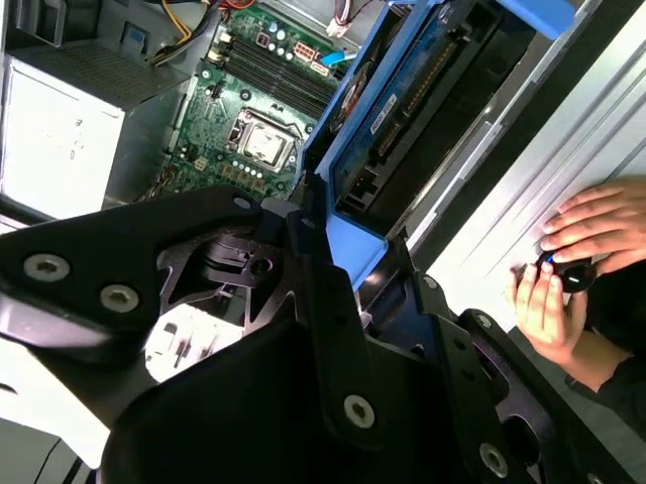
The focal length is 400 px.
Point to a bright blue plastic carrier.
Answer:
[357, 93]

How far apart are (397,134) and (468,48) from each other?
1.23 inches

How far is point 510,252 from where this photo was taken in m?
0.52

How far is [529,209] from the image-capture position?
19.21 inches

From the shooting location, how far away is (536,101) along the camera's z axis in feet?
0.84

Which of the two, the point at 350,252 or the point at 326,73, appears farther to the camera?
the point at 326,73

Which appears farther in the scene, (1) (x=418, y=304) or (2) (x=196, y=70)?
(2) (x=196, y=70)

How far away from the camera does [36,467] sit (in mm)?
1190

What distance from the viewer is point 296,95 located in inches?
16.02

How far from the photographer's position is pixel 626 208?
440 mm

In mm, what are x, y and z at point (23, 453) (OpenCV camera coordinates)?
(-913, 655, 1213)

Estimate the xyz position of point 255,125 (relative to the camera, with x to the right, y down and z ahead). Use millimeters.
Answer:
(-70, -122, 426)

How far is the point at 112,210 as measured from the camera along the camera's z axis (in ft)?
0.27

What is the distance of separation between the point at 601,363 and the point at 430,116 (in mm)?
756

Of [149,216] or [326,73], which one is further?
[326,73]

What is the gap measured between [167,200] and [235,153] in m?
0.37

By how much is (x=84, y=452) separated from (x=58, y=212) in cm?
32.3

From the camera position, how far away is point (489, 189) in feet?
0.95
